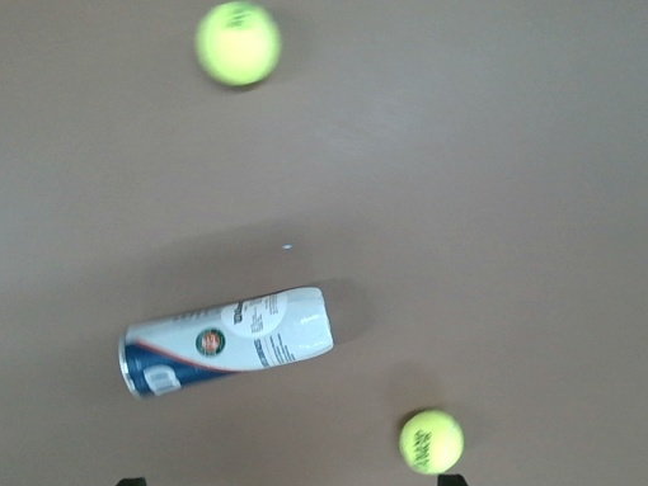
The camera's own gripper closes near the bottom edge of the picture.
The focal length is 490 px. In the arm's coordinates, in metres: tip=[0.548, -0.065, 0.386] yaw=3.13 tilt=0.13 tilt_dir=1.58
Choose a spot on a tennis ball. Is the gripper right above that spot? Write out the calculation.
Tennis ball: pixel (236, 34)
Going straight down, the gripper lands at: (311, 275)
Offset right in the picture: about -0.061 m
Offset up in the picture: about 0.226 m
Picture right, in the arm's axes = (cos(yaw), sin(yaw)) = (cos(3.13), sin(3.13)) = (-1.000, 0.012)
Picture up, in the arm's axes = (-sin(yaw), cos(yaw)) = (-0.012, -1.000)
Move = offset right * picture right + offset up * picture up = -0.061 * (-1.000, 0.012) + 0.226 * (-0.012, -1.000) = (0.058, -0.227) m
Target = tip + move = (0.548, -0.065) + (0.058, -0.227) = (0.606, -0.292) m
Length of the move = sqrt(0.058^2 + (-0.227)^2) = 0.234 m
Lined up (within 0.02 m)? 0.234 >= 0.02, so no
